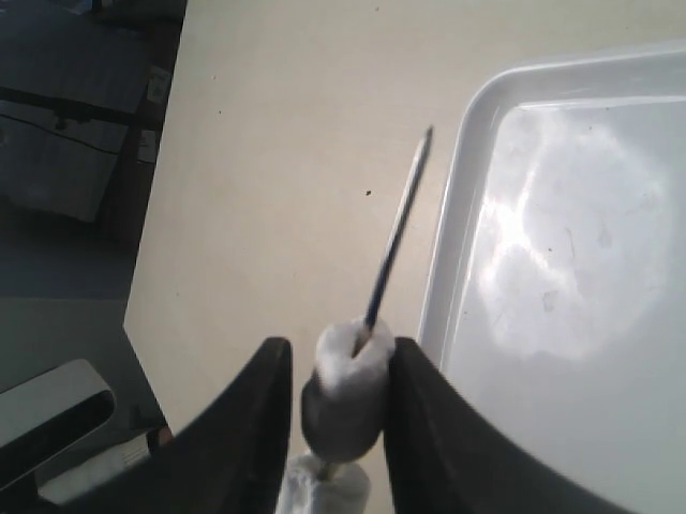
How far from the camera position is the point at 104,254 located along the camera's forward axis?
167.0cm

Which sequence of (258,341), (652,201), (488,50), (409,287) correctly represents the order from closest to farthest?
(652,201) < (488,50) < (409,287) < (258,341)

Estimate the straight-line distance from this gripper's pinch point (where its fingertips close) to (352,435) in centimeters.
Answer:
1.8

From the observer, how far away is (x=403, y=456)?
96mm

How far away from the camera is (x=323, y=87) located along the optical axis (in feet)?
1.341

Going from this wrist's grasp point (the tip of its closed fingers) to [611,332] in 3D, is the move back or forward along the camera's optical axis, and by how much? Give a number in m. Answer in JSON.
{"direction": "forward", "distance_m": 0.078}

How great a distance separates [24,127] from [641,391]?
1.669 metres

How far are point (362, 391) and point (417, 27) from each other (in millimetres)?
273

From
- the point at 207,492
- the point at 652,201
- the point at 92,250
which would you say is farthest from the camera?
the point at 92,250

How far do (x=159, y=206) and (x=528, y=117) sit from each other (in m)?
0.626

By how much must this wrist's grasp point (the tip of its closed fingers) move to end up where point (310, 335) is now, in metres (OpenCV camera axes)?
(-0.022, 0.041, 0.259)

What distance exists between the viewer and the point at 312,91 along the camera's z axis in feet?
1.386

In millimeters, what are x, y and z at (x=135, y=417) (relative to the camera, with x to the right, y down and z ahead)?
(-482, 428, 1247)

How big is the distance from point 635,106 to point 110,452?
3.301ft

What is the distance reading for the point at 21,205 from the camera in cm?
169.9

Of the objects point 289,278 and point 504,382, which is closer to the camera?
point 504,382

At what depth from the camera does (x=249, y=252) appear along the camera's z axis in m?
0.483

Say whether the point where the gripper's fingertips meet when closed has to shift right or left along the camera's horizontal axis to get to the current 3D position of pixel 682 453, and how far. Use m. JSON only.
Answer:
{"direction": "right", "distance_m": 0.112}

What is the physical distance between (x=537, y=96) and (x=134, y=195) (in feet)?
5.474

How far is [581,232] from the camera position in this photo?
21.3 centimetres

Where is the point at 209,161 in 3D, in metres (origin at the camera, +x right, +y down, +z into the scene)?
(-0.151, -0.084, 0.607)

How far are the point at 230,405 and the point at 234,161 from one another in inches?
18.85

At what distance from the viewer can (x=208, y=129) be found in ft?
2.053

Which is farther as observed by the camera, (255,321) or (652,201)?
(255,321)

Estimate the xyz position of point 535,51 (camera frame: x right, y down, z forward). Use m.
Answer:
(0.090, -0.085, 0.246)

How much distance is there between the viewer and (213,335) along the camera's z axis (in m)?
0.528
